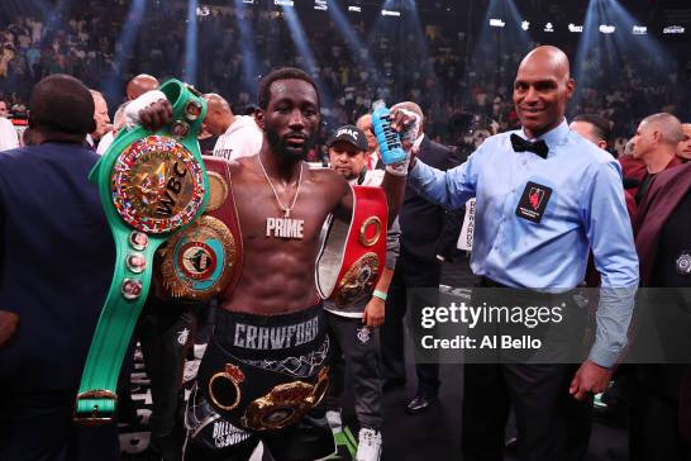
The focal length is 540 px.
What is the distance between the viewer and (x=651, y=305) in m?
1.94

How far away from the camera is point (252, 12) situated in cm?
1491

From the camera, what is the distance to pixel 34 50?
37.5ft

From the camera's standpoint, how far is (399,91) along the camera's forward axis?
16241mm

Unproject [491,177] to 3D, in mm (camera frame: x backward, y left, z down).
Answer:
(-2068, -559, -201)

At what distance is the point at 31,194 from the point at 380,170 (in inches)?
84.0

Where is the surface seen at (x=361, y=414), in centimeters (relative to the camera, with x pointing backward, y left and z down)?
(-280, -8, 96)

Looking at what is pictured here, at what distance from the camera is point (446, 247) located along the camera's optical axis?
3.43m

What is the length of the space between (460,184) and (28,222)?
160cm

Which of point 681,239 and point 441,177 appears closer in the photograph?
point 681,239

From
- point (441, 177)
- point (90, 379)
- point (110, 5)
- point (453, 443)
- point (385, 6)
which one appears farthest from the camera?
point (385, 6)

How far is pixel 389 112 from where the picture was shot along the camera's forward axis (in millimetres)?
1821

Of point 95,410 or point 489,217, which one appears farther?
point 489,217

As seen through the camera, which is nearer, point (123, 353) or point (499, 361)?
point (123, 353)

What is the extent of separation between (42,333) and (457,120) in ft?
14.5

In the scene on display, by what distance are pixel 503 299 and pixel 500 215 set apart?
31 centimetres

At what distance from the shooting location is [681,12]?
55.3 feet

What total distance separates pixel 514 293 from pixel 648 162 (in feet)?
7.21

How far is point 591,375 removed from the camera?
1.80 metres

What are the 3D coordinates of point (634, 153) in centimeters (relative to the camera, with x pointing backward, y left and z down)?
(-381, -202, -54)

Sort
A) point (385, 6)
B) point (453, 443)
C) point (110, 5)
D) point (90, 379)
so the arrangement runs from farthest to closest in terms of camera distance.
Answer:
1. point (385, 6)
2. point (110, 5)
3. point (453, 443)
4. point (90, 379)

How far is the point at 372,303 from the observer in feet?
7.73

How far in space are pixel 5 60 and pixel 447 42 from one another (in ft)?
41.7
